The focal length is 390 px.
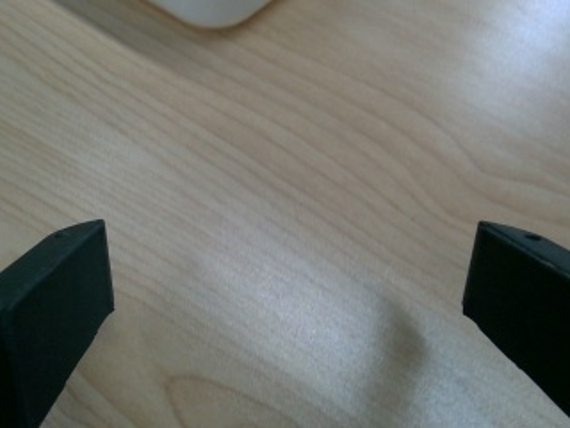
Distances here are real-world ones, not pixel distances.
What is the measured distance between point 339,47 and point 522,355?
13.8cm

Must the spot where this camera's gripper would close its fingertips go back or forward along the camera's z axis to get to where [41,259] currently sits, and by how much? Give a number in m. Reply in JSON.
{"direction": "back", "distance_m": 0.047}

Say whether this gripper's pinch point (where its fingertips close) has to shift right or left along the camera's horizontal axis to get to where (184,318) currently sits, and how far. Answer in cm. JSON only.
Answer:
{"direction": "left", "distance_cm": 2.7}

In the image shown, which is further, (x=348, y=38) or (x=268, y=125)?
(x=348, y=38)

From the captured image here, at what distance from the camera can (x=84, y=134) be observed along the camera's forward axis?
0.435 ft

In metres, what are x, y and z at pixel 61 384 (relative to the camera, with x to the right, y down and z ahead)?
(-0.041, 0.031, 0.067)

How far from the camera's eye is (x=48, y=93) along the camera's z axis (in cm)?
14.0

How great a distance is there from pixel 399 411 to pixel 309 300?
0.036 meters

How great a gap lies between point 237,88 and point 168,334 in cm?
9.6

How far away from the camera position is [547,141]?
6.17 inches

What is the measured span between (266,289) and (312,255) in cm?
1.8

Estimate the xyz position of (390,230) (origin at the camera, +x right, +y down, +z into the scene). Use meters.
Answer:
(0.034, 0.005, 0.128)

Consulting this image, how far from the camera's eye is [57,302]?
6.5 centimetres

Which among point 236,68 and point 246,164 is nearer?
point 246,164

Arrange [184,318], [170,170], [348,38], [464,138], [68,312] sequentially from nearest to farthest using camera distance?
[68,312] < [184,318] < [170,170] < [464,138] < [348,38]

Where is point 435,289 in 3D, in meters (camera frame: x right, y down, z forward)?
(0.045, 0.023, 0.120)

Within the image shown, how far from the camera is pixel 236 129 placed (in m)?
0.142

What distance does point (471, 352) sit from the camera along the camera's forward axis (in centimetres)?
11.2

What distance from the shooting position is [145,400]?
95mm

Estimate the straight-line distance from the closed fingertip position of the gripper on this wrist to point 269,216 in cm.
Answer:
1.4

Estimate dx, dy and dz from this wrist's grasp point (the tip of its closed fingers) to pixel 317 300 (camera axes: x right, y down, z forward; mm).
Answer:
(10, 19, 1)

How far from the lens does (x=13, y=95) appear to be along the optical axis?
13.8 cm

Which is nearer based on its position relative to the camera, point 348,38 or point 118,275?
point 118,275

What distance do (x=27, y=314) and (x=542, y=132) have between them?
179mm

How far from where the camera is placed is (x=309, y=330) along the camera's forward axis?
0.359 ft

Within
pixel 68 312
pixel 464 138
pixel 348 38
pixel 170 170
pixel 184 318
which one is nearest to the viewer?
pixel 68 312
